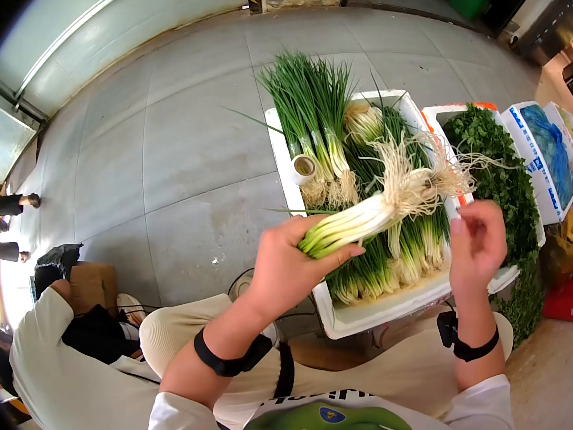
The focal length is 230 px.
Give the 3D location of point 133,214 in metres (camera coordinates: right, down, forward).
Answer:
(-0.661, -0.010, 0.836)

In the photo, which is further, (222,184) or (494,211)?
(222,184)

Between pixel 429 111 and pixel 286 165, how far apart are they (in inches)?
18.40

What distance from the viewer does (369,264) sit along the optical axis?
0.53 meters

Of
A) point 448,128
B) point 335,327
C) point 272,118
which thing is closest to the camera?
point 335,327

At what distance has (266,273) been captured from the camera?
230 mm

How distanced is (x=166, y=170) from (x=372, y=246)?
85.1cm

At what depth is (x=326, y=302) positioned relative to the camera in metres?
0.47

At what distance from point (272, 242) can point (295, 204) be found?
300 millimetres

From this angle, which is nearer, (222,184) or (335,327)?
(335,327)

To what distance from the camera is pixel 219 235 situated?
2.688 ft

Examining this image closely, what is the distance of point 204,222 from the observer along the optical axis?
832mm

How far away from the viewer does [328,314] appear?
0.47 meters

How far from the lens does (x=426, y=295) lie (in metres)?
0.46

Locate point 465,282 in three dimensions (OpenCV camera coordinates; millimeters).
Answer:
(194, 72, 187)

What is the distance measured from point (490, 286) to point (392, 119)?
56.6 cm

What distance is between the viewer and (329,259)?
0.23m

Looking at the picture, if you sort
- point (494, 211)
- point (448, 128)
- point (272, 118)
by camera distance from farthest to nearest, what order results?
point (448, 128) → point (272, 118) → point (494, 211)

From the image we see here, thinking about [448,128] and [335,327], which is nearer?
[335,327]

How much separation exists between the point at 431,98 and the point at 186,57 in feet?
4.38

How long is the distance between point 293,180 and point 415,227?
0.36m

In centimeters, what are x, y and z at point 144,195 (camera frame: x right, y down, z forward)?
(-61.8, -9.0, 86.2)

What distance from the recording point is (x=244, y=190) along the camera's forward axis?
84.5 centimetres
